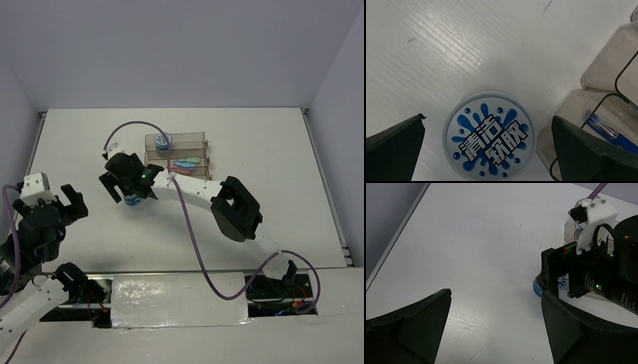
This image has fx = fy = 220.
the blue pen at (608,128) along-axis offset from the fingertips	3.4 cm
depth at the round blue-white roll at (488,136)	15.0 cm
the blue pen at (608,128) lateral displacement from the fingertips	Right by 11.7 cm
